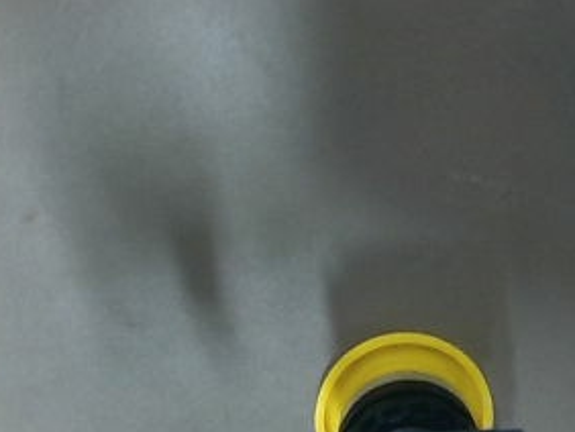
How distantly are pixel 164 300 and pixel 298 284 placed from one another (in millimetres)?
29

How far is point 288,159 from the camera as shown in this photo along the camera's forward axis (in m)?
0.199

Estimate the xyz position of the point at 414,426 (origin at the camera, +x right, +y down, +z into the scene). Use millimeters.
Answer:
(24, 40, 180)

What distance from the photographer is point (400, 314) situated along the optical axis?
0.206 m

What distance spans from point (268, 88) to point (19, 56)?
51 millimetres

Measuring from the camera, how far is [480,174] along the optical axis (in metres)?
0.198

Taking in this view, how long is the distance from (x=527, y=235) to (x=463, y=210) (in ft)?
0.049

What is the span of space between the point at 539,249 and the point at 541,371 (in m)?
0.028

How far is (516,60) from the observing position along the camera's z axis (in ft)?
0.631

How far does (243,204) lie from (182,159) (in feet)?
0.052

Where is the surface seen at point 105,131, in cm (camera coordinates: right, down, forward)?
(-3.8, -1.8, 20.0)

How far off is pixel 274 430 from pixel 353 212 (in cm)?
5.3

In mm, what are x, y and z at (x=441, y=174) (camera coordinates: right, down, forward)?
(33, -9, 199)

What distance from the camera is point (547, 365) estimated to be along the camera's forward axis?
0.208 metres

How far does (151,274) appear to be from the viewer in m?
0.206

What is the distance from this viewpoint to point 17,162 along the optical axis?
20.2cm

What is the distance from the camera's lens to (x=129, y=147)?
0.200 meters

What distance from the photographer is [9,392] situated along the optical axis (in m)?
0.214
